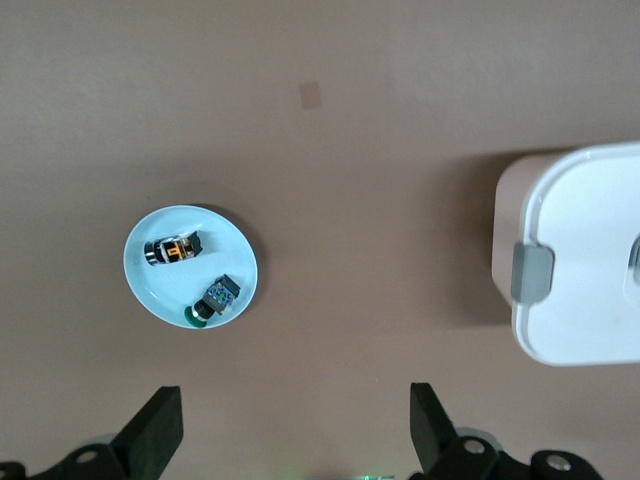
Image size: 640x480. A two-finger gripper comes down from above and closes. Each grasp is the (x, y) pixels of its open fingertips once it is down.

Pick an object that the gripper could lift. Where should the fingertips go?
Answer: [[167, 229], [180, 263]]

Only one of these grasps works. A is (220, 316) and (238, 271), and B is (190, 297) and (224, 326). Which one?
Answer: B

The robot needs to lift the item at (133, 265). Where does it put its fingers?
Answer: [[207, 277], [250, 310]]

